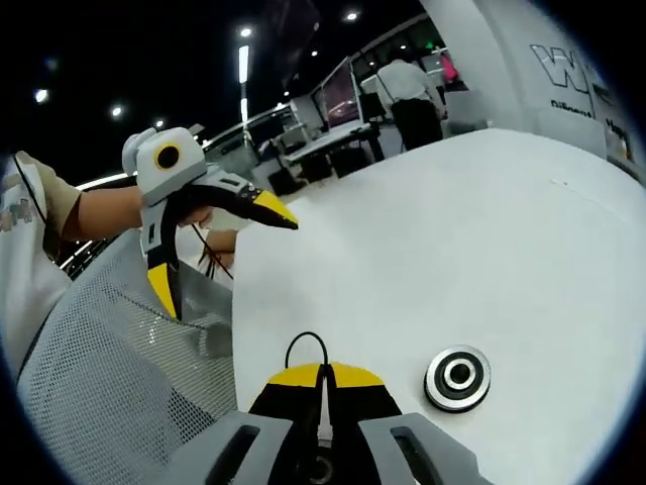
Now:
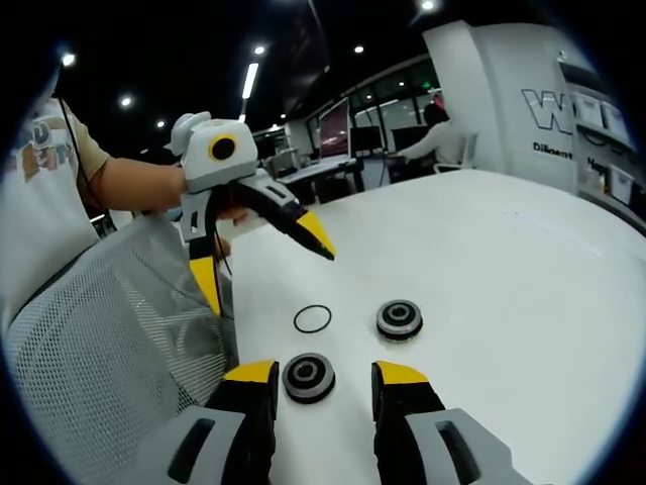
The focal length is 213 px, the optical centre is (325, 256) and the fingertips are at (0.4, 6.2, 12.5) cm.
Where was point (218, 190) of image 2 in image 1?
[173, 197]
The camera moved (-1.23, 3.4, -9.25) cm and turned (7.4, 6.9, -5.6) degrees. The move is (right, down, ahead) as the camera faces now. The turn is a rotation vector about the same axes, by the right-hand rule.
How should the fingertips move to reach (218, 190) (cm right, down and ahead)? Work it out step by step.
Same point in image 1: (173, 197)
Lens distortion: too large to triangulate
Depth by eye ≈ 20.0 cm
Right of the camera ≈ -11.5 cm
Down from the camera ≈ -7.0 cm
Offset = (right, down, depth) − fingertips = (-11.5, -7.0, 20.0) − (0.4, 6.2, 12.5) = (-11.9, -13.2, 7.5) cm
Between the fingers? no
